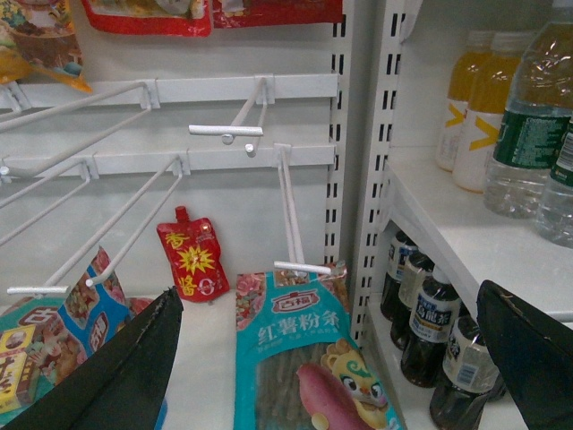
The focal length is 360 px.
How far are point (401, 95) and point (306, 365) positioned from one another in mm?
398

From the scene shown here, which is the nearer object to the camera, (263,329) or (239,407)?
(239,407)

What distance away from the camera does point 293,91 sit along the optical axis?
18.80 inches

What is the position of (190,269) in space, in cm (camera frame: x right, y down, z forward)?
(-17.8, 7.4, 61.1)

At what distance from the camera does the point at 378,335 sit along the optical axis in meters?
0.65

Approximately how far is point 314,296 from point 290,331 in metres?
0.08

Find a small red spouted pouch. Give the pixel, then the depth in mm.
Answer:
(192, 260), 608 mm

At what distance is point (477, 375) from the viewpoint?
41.7cm

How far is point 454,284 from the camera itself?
0.35m

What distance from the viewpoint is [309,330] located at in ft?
1.69

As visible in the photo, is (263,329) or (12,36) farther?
(263,329)

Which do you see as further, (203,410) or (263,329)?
(263,329)

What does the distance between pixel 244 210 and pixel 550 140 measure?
0.41 m

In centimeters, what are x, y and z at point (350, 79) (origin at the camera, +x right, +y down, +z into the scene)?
(8.1, -21.5, 52.8)

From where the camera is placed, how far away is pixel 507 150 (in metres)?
0.38

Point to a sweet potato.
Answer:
[304, 367]

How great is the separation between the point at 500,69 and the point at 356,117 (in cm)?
20.9

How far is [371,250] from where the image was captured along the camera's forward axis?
0.66 metres

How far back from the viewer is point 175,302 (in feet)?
0.32
